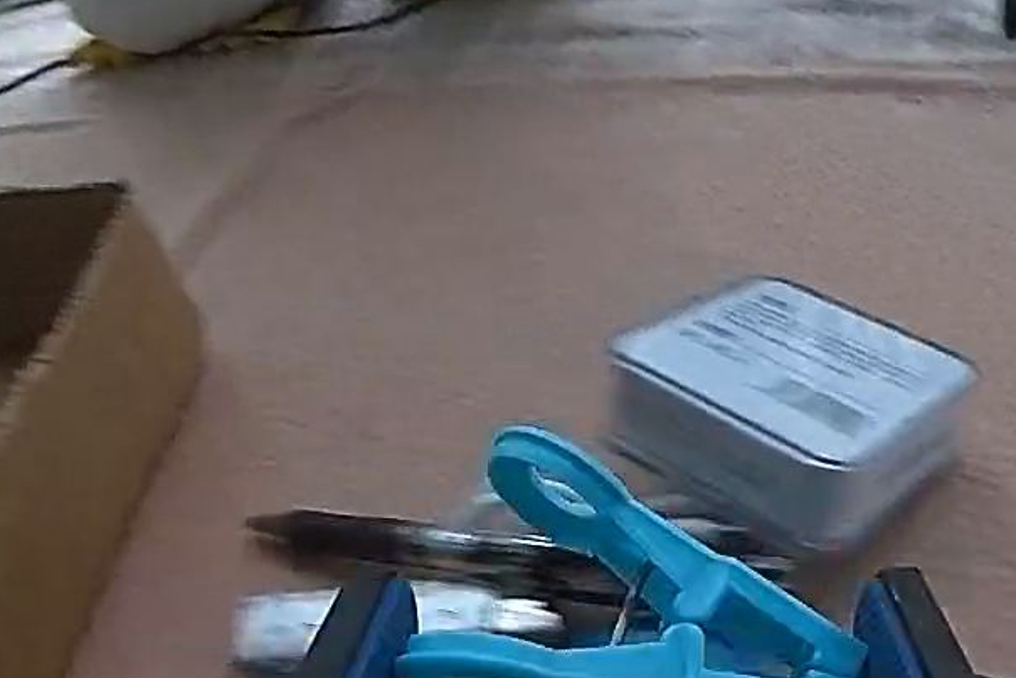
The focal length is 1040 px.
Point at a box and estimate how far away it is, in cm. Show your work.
Position in the image: (779, 402)
Opposite edges: (617, 338), (931, 477)
Span in the image = sqrt((931 - 617)^2 + (477 - 338)^2) = 343 px
Actual span: about 8.0 cm
Distance = focal length * actual span / span in the image = 1040 * 8.0 / 343 = 24.3 cm
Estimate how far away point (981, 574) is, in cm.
23.2
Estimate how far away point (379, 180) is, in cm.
39.0
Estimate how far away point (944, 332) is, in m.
0.289
